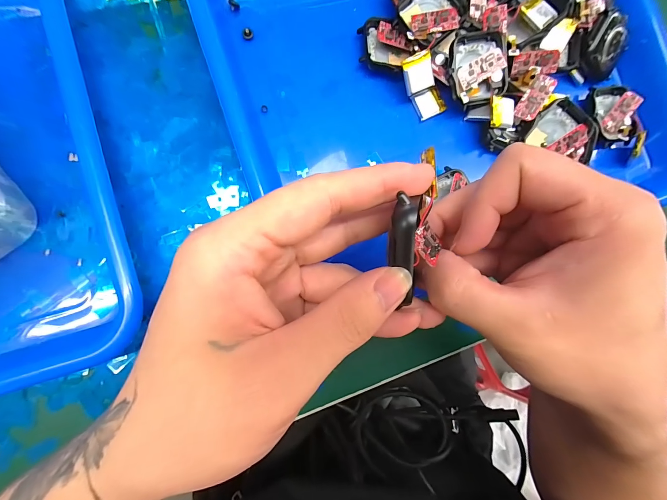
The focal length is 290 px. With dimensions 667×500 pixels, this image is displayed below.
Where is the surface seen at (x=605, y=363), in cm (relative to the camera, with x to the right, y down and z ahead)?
(9.9, 4.1, 10.5)

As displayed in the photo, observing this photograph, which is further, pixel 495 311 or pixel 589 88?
pixel 589 88

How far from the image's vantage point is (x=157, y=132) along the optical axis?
0.621 feet

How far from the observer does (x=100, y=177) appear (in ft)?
0.525

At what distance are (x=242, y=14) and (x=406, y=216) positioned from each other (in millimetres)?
199

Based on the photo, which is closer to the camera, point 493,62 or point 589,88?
point 493,62

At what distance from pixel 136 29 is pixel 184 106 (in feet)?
0.205

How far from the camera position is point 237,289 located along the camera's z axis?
8.9 centimetres

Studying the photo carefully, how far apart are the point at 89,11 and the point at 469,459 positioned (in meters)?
0.532

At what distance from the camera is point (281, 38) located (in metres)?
0.203

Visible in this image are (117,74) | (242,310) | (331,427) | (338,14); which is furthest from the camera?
(331,427)

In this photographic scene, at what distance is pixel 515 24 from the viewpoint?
20.8 cm

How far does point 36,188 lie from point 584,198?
0.910 feet

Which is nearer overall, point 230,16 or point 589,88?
point 230,16

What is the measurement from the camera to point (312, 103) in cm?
20.3

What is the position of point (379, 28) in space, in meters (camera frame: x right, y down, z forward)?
(0.032, -0.154, 0.201)

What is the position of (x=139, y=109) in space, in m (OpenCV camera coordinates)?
(-0.126, -0.092, 0.188)

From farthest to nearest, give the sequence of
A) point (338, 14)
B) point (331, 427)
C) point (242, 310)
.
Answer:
point (331, 427), point (338, 14), point (242, 310)

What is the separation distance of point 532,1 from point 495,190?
185 millimetres

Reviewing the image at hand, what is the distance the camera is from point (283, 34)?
204 mm

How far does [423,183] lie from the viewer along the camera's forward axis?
106mm

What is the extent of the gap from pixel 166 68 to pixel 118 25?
4.2 centimetres

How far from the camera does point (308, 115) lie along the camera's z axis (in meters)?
0.202
